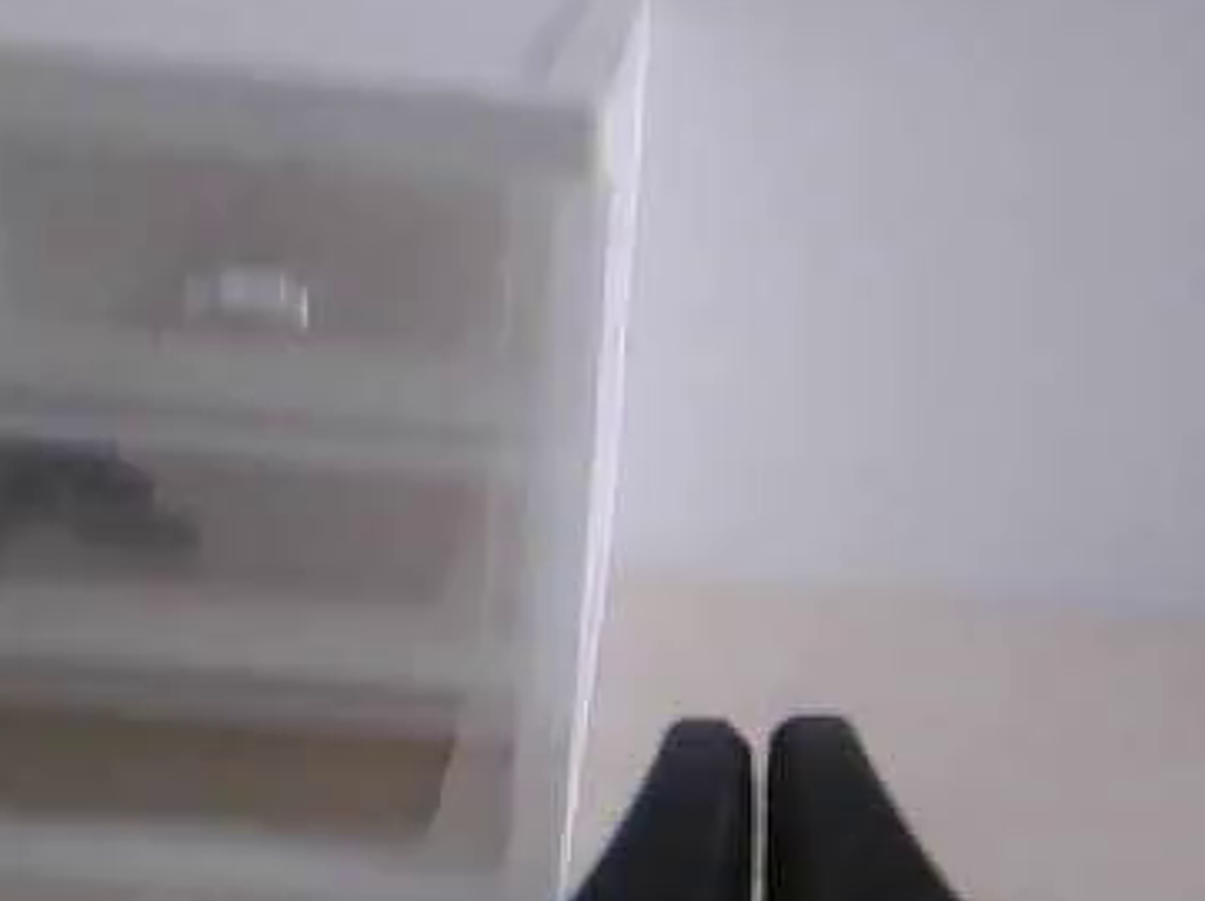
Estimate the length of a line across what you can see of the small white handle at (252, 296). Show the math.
Physical size ≈ 3.3 cm
Opposite edges: (184, 289), (310, 303)
Size in the image = √((310 - 184)² + (303 - 289)²) = 127 px
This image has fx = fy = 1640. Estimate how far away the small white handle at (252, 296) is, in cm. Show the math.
Depth = focal length × physical size / size in the image = 1640 × 3.3 / 127 = 42.6 cm
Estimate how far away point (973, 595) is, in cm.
71.4
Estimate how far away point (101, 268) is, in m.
0.435
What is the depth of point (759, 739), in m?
0.538
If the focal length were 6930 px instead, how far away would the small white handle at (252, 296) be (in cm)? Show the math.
Depth = focal length × physical size / size in the image = 6930 × 3.3 / 127 = 180.1 cm
